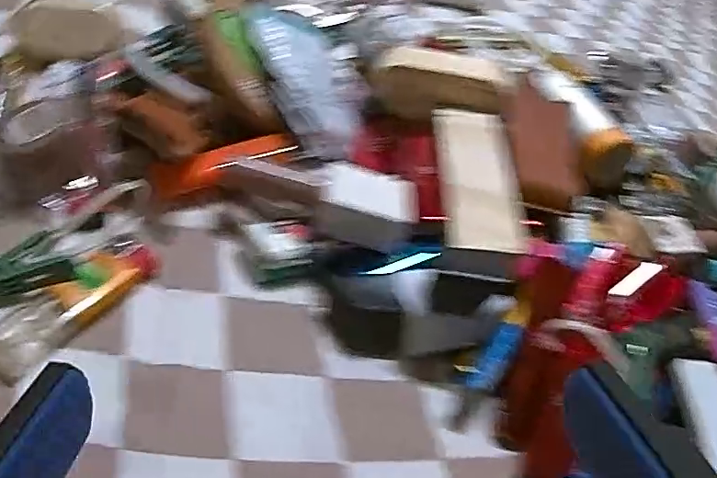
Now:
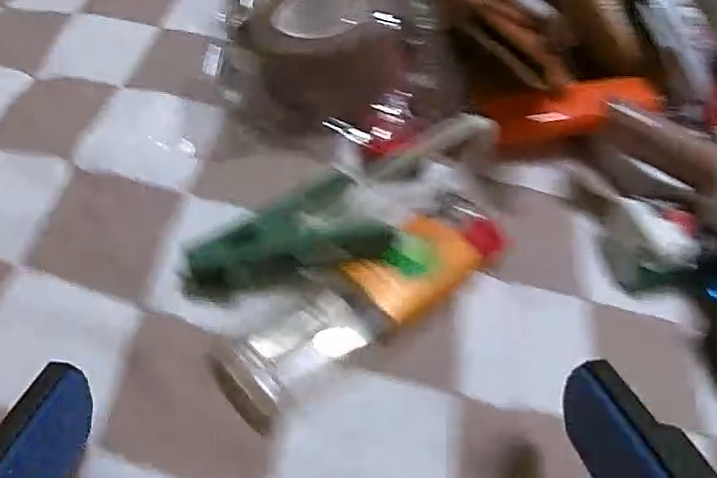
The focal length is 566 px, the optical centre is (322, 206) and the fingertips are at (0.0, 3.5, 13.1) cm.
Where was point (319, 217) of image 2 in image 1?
[30, 258]
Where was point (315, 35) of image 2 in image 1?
[28, 141]
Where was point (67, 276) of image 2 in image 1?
out of view
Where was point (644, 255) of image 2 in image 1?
[262, 260]
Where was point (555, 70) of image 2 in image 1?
[185, 144]
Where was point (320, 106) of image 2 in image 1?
[39, 186]
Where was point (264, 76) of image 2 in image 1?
[4, 169]
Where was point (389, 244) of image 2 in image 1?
[74, 270]
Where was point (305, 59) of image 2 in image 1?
[22, 157]
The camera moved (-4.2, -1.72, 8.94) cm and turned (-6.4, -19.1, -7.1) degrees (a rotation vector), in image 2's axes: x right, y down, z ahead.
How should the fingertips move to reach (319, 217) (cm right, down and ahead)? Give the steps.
Same point in image 1: (30, 258)
Lens distortion: too large to triangulate
Depth by eye ≈ 14.7 cm
Right of the camera = (x − centre x) × depth / focal length = (319 − 322) × 14.7 / 566 = -0.1 cm
Down from the camera = (y − centre y) × depth / focal length = (217 − 206) × 14.7 / 566 = 0.3 cm
Offset = (right, down, depth) − fingertips = (-0.1, 0.3, 14.7) − (0.0, 3.5, 13.1) = (-0.1, -3.2, 1.6) cm
Between the fingers? no
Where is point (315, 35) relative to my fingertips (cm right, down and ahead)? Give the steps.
Same point in image 1: (28, 141)
Lens distortion: too large to triangulate
Depth by eye ≈ 16.3 cm
Right of the camera ≈ -0.2 cm
Down from the camera ≈ -5.1 cm
Offset = (right, down, depth) − fingertips = (-0.2, -5.1, 16.3) − (0.0, 3.5, 13.1) = (-0.2, -8.6, 3.2) cm
Between the fingers? no
